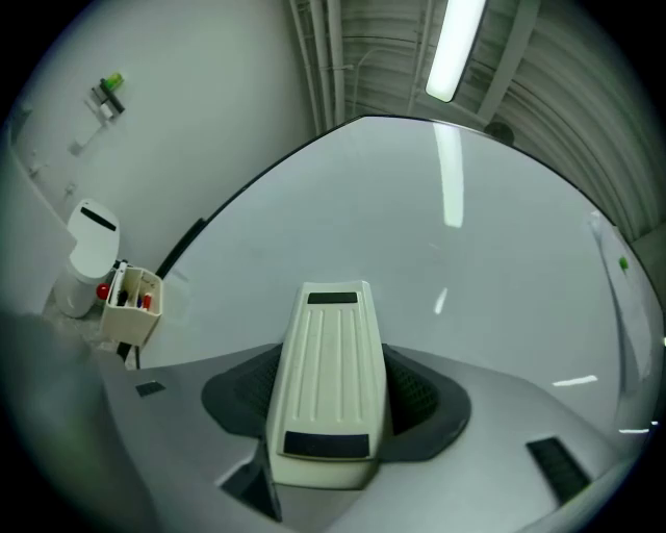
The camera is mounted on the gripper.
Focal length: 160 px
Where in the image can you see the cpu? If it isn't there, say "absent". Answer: absent
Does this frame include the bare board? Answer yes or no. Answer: Yes
